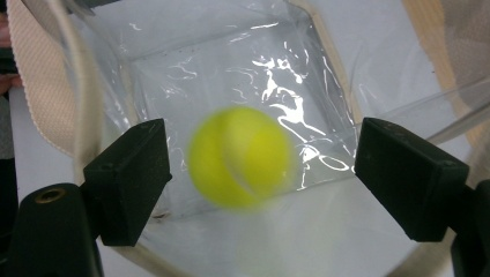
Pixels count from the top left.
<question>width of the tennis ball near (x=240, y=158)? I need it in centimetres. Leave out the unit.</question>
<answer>11.5</answer>
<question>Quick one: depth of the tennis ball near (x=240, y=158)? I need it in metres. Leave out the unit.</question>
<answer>0.277</answer>
